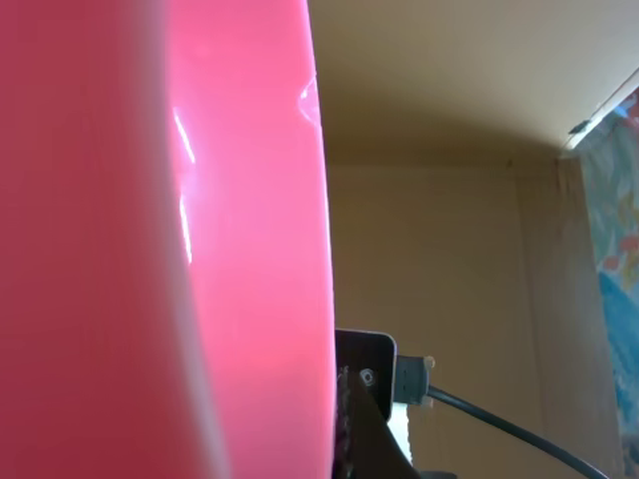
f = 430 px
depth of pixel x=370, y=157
889 millimetres, roughly.
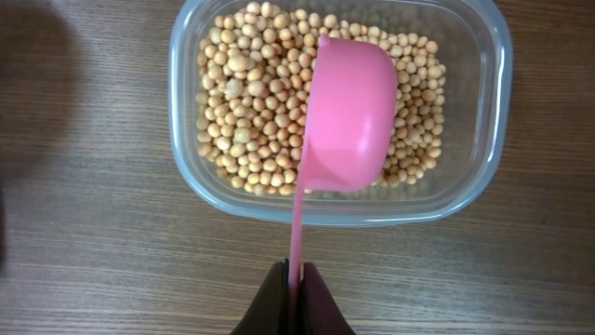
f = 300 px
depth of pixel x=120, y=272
225 millimetres, roughly.
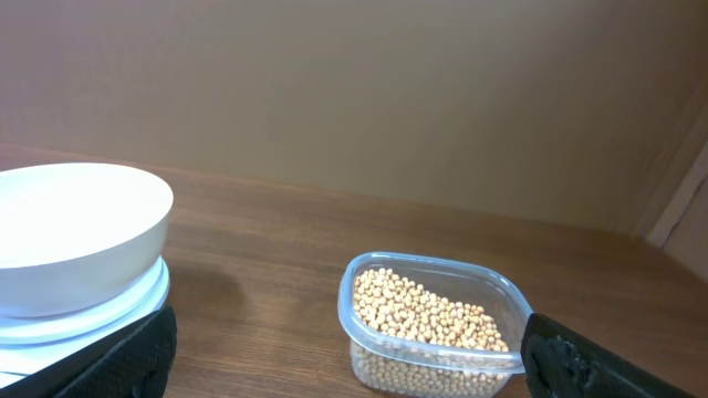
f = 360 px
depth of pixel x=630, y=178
618 millimetres, roughly.
